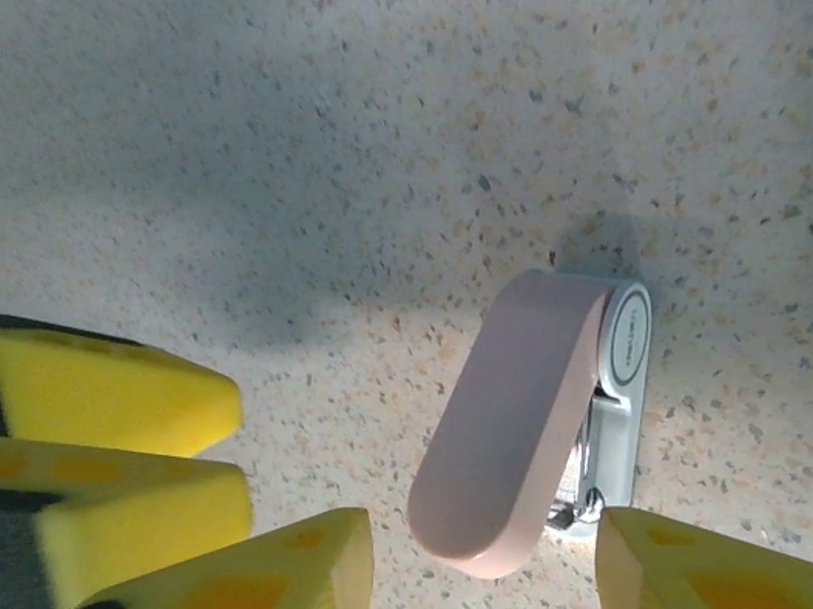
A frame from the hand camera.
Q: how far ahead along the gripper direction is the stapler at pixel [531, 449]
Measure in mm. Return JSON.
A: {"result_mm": 21}
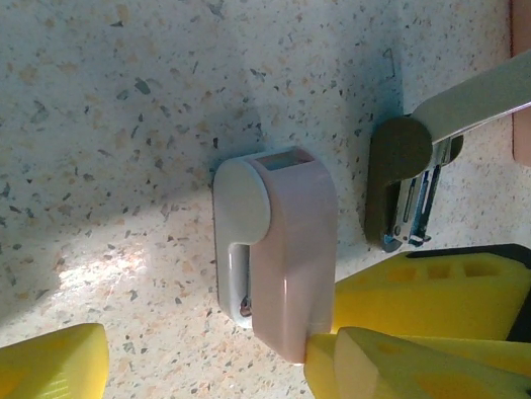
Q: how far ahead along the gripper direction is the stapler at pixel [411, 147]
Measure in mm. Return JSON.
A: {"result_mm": 82}
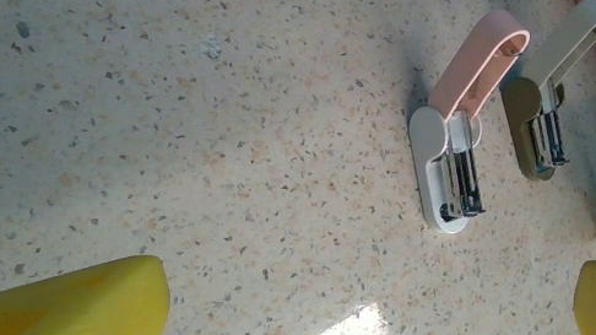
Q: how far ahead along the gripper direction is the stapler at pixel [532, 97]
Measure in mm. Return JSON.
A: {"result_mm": 186}
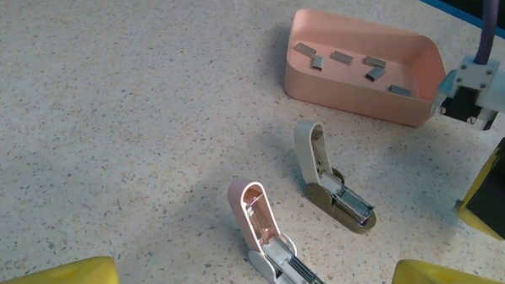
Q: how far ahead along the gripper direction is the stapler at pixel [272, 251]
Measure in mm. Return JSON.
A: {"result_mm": 116}
